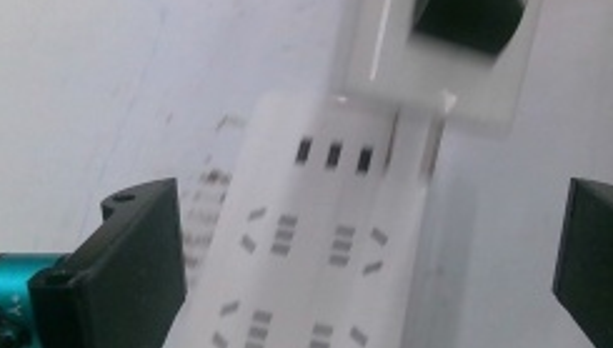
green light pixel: no green light in this image
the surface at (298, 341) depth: 210 mm
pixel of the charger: (444, 21)
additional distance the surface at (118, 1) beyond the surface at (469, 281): 107 mm
